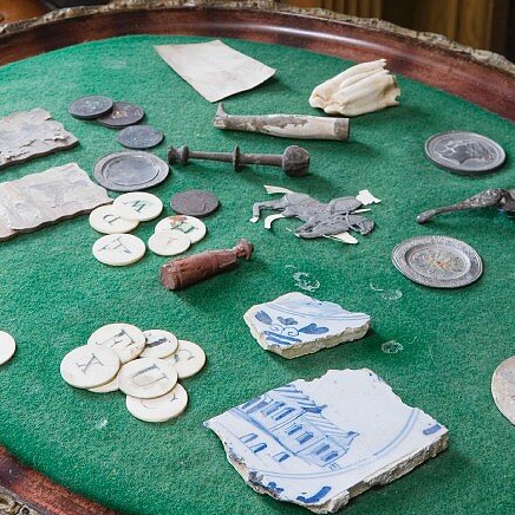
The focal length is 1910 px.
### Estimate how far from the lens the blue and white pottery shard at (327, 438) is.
0.832 meters

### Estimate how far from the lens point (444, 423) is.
0.844 meters

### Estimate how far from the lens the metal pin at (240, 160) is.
1.012 meters

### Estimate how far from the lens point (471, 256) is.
0.942 meters

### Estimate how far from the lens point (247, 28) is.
1.163 meters

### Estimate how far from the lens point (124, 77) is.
1.103 meters

